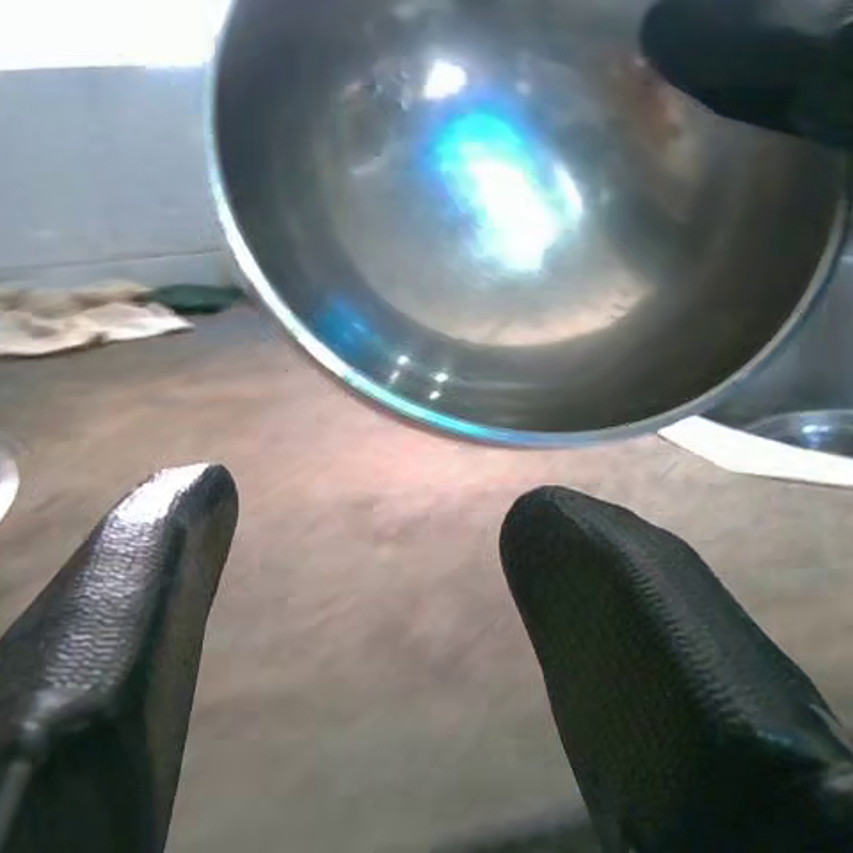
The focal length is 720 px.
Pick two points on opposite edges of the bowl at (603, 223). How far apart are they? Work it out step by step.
Physical size ≈ 14.2 cm
Edges: (223, 223), (848, 223)
Size in the image = 848 − 223 = 625 px
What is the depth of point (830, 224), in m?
0.165
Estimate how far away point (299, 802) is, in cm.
14.6
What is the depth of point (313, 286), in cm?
18.1
